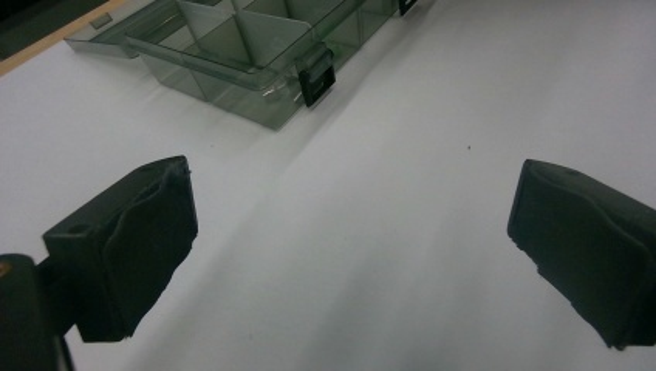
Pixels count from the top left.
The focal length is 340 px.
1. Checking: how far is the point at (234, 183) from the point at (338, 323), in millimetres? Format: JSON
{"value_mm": 95}
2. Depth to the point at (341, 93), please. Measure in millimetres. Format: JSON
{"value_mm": 217}
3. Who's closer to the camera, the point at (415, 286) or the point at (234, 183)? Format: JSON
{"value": "point at (415, 286)"}
